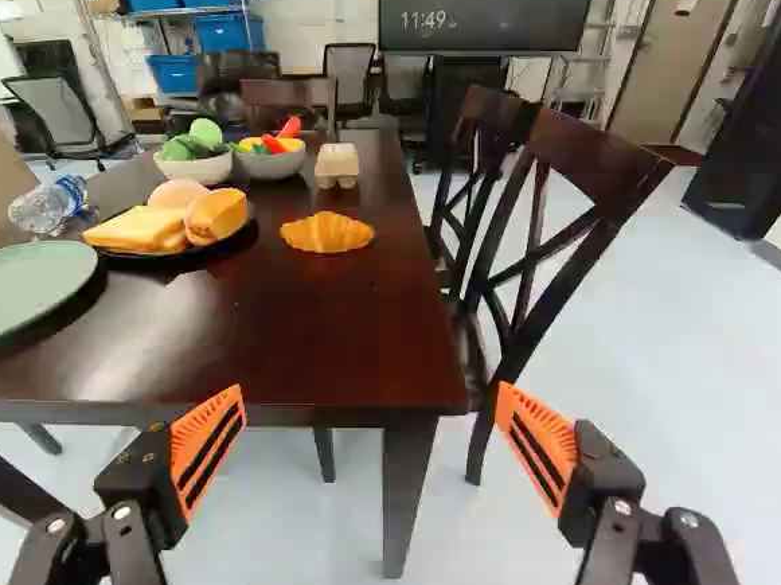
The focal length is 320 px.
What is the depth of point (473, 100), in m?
1.00
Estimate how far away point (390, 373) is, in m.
0.31
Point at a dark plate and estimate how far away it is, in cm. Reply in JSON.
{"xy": [218, 244], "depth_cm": 50.7}
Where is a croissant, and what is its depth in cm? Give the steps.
Position in the image: (328, 234)
Edges: (280, 232), (374, 232)
Span in pixels = 374 - 280 = 94 px
Actual span: about 14.8 cm
Depth = focal length * actual span / span in pixels = 320 * 14.8 / 94 = 50.4 cm
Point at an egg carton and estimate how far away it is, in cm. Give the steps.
Position in the image: (338, 164)
Edges: (315, 166), (359, 166)
Span in pixels = 359 - 315 = 44 px
Actual span: about 9.5 cm
Depth = focal length * actual span / span in pixels = 320 * 9.5 / 44 = 69.1 cm
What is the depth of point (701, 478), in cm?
89.3
